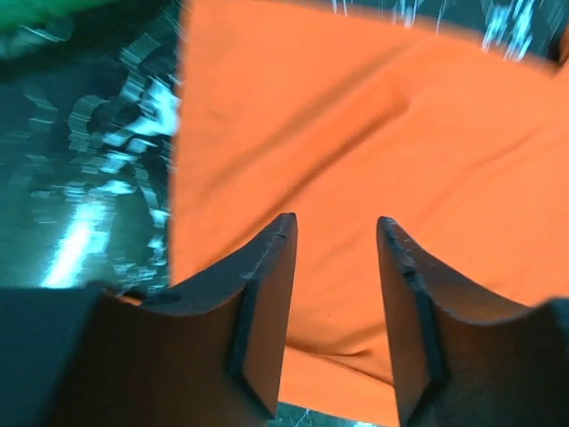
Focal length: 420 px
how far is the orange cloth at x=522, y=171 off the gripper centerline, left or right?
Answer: 0.183 meters right
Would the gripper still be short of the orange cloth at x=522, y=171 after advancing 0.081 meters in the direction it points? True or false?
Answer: True
